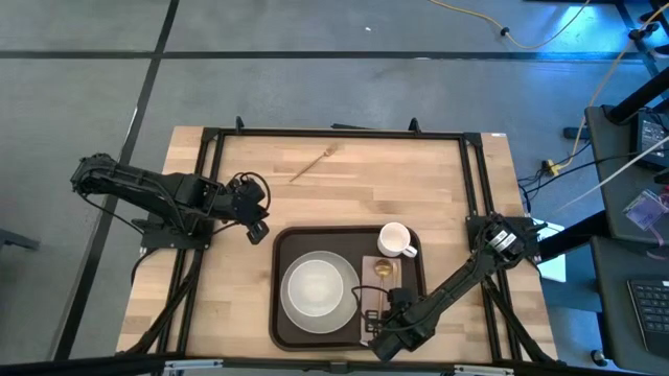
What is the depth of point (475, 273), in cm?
65.0
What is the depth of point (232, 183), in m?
0.846
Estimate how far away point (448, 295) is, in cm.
67.2
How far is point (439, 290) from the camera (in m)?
0.680
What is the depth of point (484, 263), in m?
0.644
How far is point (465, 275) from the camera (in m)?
0.658
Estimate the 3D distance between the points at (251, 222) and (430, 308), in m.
0.447
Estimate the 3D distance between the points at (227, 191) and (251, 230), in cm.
13.3
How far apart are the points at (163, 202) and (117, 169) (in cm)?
20.3
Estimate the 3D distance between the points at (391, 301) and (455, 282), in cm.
23.5
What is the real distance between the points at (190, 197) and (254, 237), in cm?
18.0
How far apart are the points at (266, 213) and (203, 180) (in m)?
0.218
